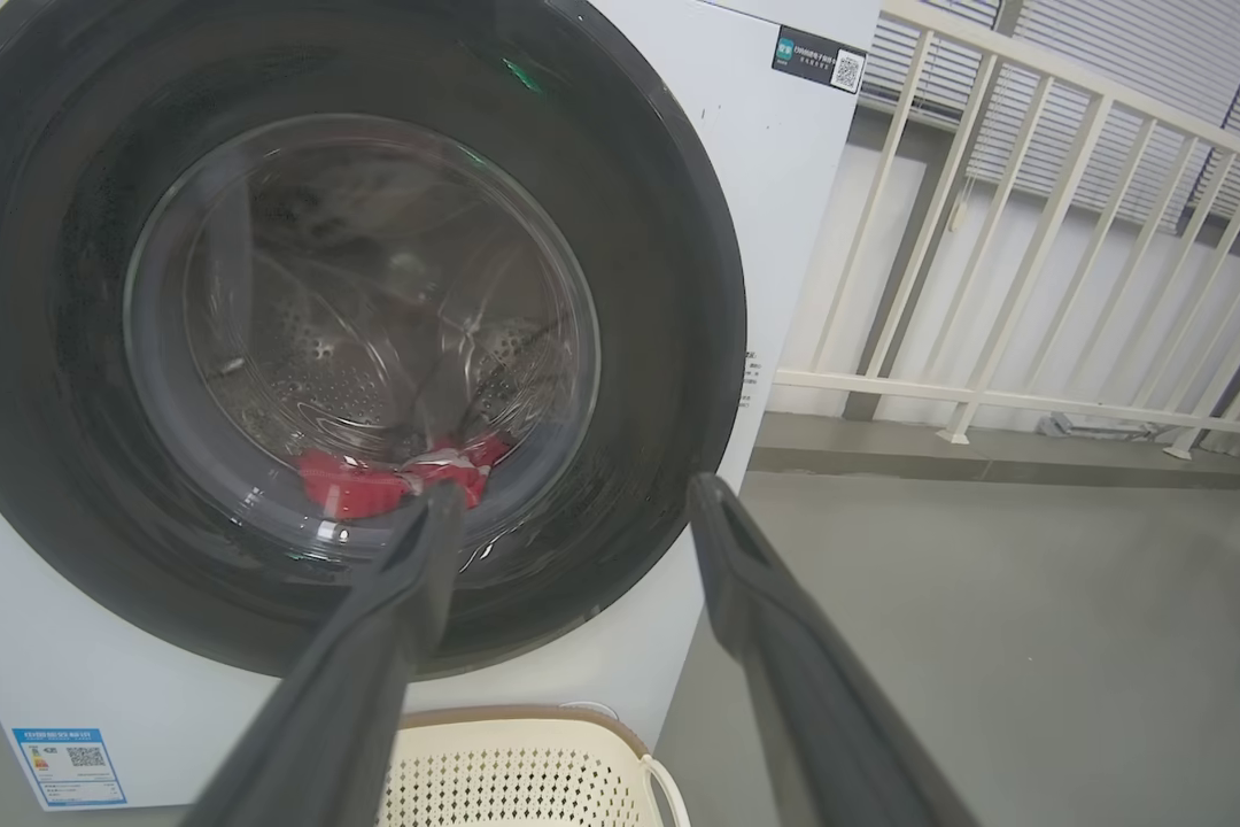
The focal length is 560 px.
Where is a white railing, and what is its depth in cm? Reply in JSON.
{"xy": [1149, 403], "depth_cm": 165.3}
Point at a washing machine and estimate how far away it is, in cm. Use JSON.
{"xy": [302, 256], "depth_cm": 38.1}
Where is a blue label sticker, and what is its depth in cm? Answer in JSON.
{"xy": [67, 756], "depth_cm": 45.7}
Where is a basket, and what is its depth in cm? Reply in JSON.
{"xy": [496, 765], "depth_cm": 54.2}
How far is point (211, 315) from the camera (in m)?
0.39
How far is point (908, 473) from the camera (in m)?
1.50
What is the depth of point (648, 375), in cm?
37.9
